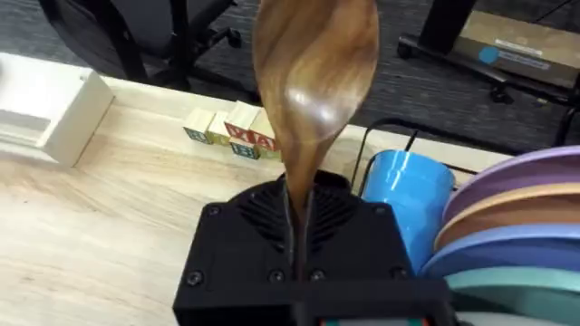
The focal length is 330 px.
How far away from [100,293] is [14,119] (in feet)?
0.730

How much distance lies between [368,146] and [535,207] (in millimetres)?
209

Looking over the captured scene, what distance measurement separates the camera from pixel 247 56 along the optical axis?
1.618 m

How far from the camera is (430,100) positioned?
4.823 feet

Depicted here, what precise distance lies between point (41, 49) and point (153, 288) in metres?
1.975

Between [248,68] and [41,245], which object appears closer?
[41,245]

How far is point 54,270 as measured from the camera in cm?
34.2

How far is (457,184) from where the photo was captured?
0.369m

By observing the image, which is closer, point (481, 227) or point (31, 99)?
point (481, 227)

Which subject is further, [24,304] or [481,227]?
[24,304]

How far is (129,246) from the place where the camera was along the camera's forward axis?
351 millimetres

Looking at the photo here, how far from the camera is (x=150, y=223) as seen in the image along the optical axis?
0.362 meters

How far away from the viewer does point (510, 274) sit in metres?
0.185

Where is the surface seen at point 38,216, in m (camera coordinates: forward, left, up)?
(0.369, 0.285, -0.066)

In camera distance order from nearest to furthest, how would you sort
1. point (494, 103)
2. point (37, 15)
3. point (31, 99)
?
point (31, 99) < point (494, 103) < point (37, 15)

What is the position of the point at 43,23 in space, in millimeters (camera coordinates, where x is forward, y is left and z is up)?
(1832, 1389, 749)

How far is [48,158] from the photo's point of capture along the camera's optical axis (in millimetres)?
389

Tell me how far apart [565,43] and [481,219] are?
5.567 ft

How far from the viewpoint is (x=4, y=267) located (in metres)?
0.345

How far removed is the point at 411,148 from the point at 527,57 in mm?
1403

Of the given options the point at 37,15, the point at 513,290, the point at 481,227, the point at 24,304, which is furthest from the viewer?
the point at 37,15

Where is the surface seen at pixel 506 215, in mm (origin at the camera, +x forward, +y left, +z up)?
(212, -136, -37)

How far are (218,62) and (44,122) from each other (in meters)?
1.307
